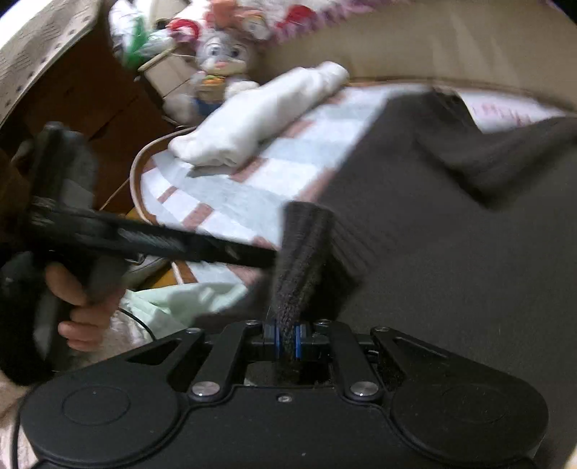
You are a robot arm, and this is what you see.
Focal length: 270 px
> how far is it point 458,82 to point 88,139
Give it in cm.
About 98.0 cm.
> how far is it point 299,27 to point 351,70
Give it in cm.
About 19.1 cm.
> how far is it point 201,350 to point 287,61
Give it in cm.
About 86.7 cm.
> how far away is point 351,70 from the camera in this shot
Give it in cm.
Approximately 56.2 cm.
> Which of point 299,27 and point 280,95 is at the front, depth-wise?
point 280,95
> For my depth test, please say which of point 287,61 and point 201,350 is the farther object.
Point 287,61, it's more distant.
